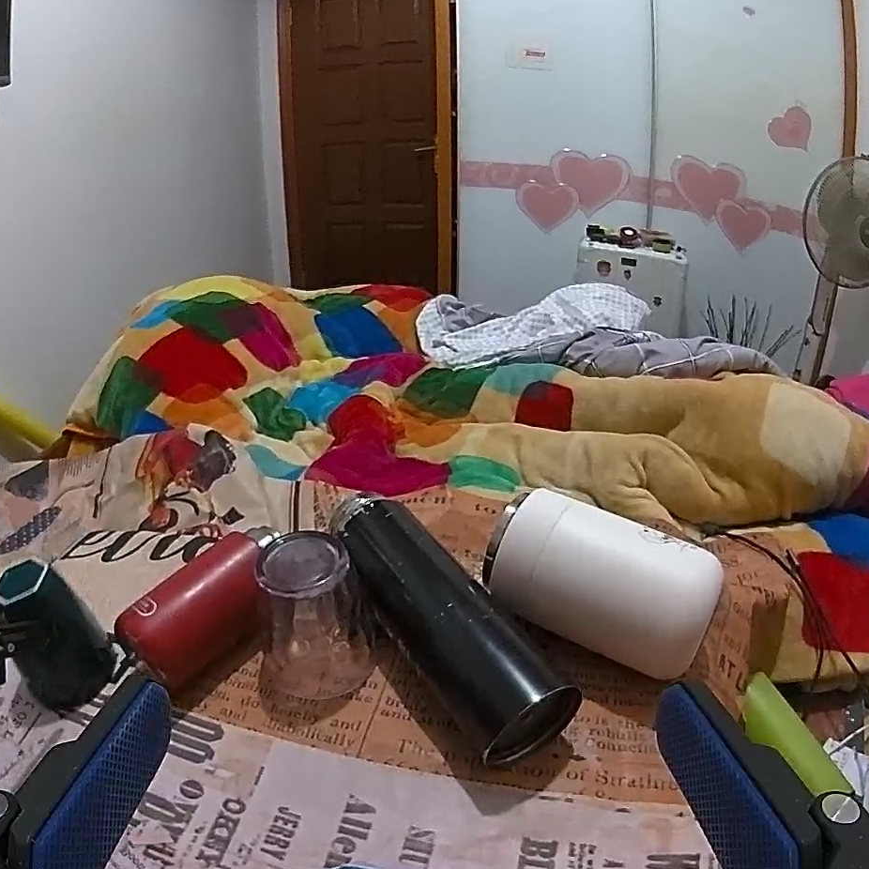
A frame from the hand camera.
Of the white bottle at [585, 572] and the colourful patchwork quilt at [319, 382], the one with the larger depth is the colourful patchwork quilt.
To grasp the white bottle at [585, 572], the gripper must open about 7.8 cm.
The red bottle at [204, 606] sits 33.5 cm from the camera.
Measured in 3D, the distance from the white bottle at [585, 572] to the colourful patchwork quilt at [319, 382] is 73.3 cm.
